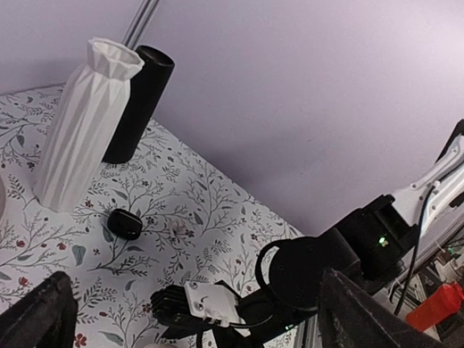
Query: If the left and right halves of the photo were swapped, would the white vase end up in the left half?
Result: no
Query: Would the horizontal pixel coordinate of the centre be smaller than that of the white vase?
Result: no
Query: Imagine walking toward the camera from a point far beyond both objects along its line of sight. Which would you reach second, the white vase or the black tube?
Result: the white vase
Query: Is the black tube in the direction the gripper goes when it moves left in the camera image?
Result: yes
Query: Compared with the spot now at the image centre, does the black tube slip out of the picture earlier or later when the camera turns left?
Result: later
